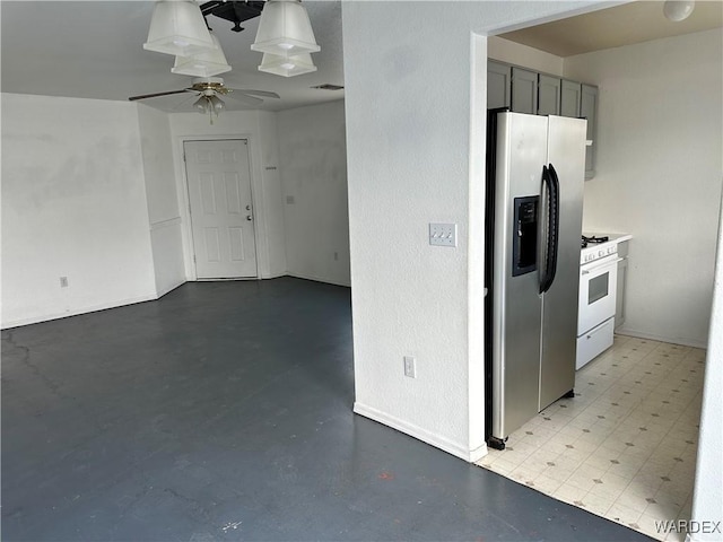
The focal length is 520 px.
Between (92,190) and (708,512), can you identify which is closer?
(708,512)

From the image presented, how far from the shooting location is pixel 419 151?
2.54 meters

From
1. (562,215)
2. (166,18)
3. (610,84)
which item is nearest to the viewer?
(166,18)

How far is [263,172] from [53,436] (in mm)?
4824

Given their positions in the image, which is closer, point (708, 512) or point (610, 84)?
point (708, 512)

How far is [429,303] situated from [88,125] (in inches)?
188

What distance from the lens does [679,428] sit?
2867mm

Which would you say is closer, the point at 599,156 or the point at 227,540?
the point at 227,540

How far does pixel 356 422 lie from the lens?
304cm

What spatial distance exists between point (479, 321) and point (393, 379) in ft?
2.17

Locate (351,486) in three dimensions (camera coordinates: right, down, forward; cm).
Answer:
(-5, 101, 242)

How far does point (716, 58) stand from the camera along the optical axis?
12.4ft

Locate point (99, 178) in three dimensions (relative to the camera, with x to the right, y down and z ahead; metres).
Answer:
(-2.92, -1.03, 5.76)

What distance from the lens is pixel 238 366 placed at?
398 cm

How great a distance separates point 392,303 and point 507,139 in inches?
40.4

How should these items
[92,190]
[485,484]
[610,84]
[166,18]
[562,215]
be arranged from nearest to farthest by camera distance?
[166,18] → [485,484] → [562,215] → [610,84] → [92,190]

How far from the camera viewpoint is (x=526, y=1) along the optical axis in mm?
2066

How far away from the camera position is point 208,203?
720 cm

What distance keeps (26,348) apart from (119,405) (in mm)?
1924

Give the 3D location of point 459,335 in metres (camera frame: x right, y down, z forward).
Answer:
(0.48, 0.32, 2.54)

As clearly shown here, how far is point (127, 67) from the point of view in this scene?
409 centimetres

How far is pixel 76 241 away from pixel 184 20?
4.59m

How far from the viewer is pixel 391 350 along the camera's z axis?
114 inches
